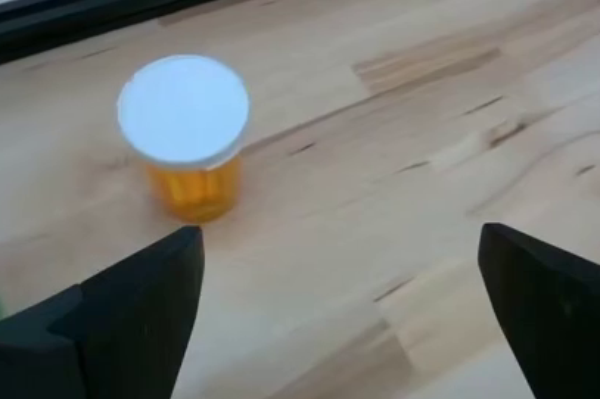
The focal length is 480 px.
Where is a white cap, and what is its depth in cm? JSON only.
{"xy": [183, 108], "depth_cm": 16.6}
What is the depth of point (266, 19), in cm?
27.7
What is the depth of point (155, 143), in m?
0.160
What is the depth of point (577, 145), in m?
0.262
